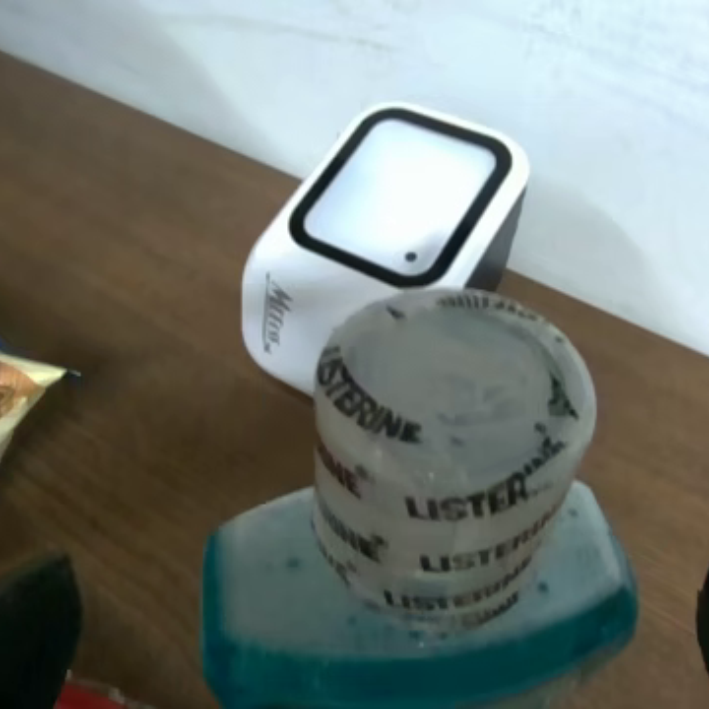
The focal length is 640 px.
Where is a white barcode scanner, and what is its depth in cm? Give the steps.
Position in the image: (394, 223)
Opposite edges: (280, 379), (486, 128)
Span in pixels = sqrt((486 - 280)^2 + (379 - 128)^2) = 325 px
Actual span ≈ 14.5 cm
Distance from the camera = focal length * actual span / span in pixels = 640 * 14.5 / 325 = 28.6 cm
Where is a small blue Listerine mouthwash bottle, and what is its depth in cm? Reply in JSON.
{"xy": [420, 587], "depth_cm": 7.8}
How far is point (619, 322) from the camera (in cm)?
34.0
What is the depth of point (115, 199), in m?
0.397
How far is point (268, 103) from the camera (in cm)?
40.2
